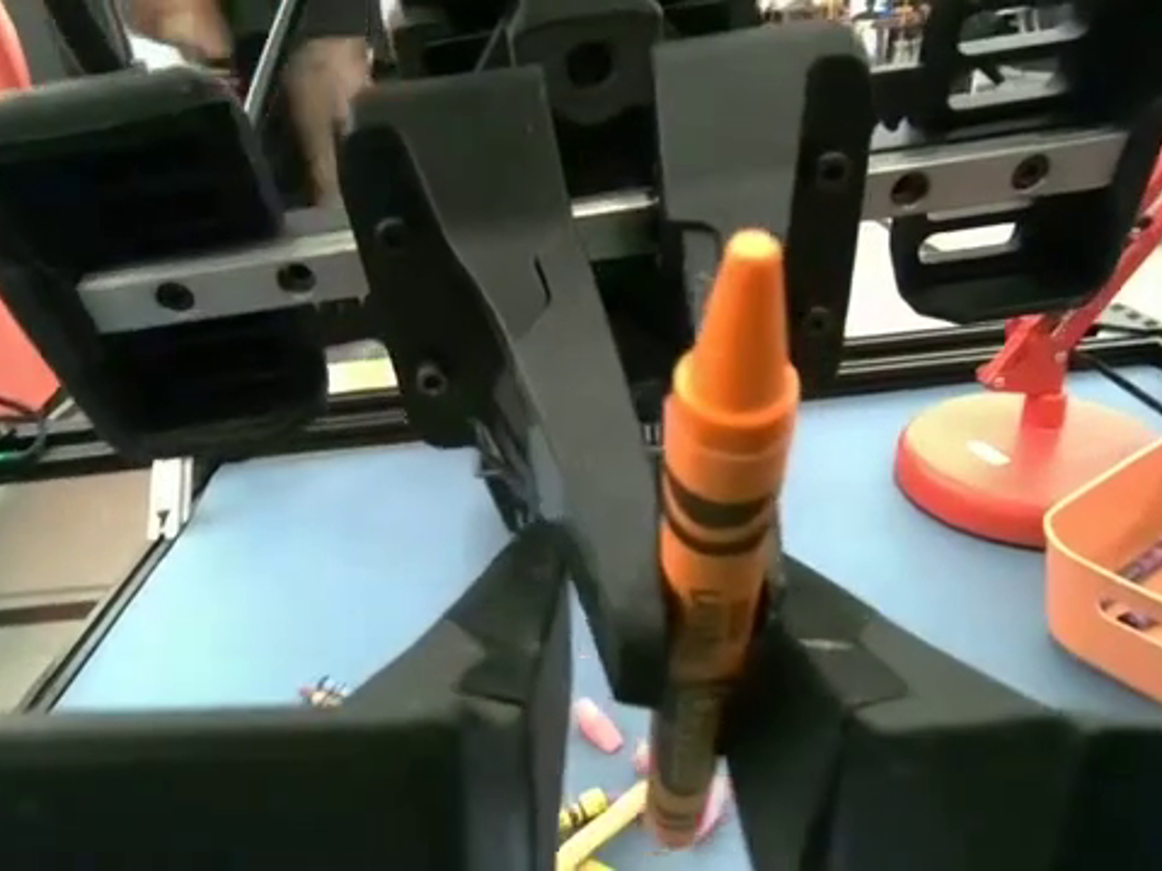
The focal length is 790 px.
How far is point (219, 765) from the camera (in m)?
0.034
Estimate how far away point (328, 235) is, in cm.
12.7
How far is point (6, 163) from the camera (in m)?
0.108
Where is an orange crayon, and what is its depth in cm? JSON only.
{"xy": [729, 419], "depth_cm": 5.6}
